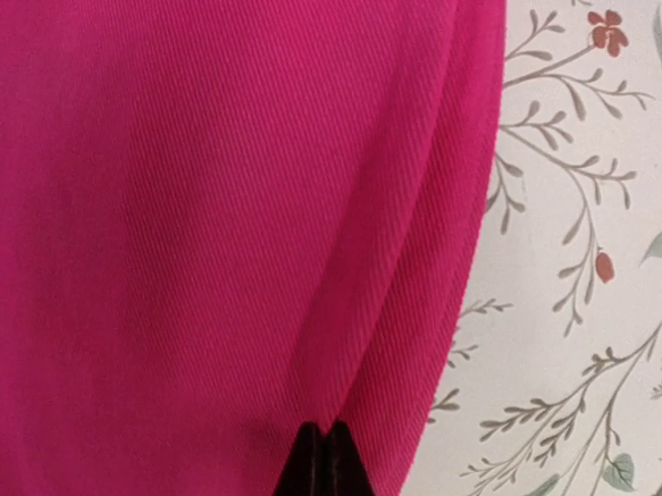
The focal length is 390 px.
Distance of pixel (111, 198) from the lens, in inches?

3.9in

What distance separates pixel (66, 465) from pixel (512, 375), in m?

0.169m

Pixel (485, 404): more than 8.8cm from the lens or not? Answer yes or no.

yes

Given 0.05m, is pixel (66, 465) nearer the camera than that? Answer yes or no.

no

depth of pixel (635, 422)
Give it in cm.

10.9cm

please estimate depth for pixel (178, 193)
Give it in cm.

9.9cm

